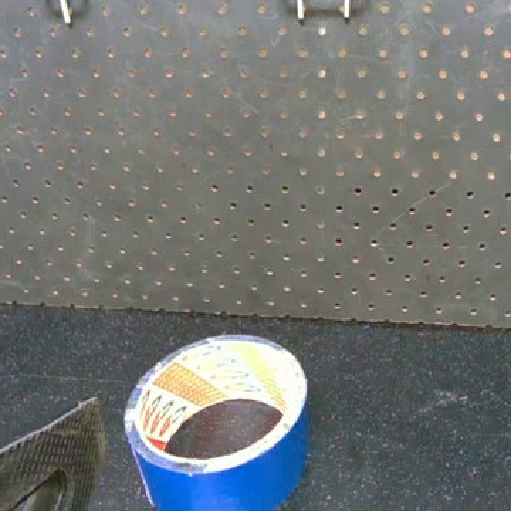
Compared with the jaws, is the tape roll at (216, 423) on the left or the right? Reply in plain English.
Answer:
The tape roll at (216, 423) is positioned to the gripper's left.
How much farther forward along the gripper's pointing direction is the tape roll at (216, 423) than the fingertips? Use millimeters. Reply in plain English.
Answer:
Moving straight along its axis, the tool tip reaches the level of the tape roll at (216, 423) after 125 millimeters.
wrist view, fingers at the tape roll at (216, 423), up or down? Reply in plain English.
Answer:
From the wrist cam's viewpoint, getting the tool on the tape roll at (216, 423) means going down.
